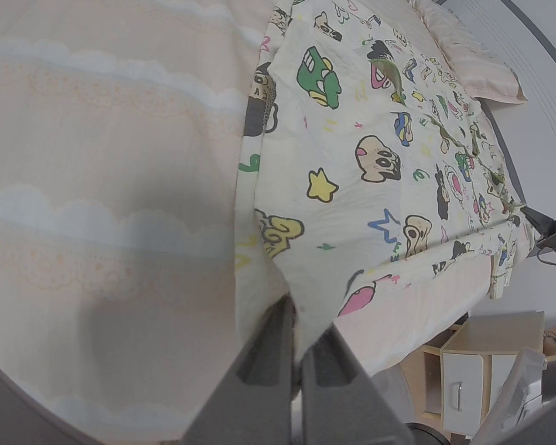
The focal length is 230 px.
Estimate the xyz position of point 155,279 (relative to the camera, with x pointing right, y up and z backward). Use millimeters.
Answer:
(-46, -23, -81)

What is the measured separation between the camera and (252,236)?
0.322ft

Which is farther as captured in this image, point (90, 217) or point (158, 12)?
point (158, 12)

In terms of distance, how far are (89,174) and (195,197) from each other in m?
0.045

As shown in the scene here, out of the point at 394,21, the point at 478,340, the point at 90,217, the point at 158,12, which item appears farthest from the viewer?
the point at 478,340

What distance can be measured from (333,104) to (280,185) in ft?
0.267

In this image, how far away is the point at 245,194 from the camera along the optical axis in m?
0.104

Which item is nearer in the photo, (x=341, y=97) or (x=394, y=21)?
(x=341, y=97)

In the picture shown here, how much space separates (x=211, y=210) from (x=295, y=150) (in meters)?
0.051

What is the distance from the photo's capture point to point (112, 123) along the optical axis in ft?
0.266

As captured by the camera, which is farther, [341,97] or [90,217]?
[341,97]

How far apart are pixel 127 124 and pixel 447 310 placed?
0.284 meters

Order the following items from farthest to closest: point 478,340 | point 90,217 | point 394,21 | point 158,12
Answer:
point 478,340 → point 394,21 → point 158,12 → point 90,217

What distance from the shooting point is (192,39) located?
10.6cm

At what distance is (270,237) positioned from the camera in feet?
0.318

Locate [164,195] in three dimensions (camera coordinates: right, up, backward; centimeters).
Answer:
(-4.7, 1.0, -8.8)

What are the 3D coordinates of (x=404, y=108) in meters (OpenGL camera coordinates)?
(0.131, 0.114, -0.191)

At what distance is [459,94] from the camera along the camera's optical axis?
372mm

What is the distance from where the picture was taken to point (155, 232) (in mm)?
84

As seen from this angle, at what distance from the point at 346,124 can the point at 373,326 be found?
0.134 metres

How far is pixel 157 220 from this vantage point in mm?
85

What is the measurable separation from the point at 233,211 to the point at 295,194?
0.030 meters

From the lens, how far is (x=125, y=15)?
87mm
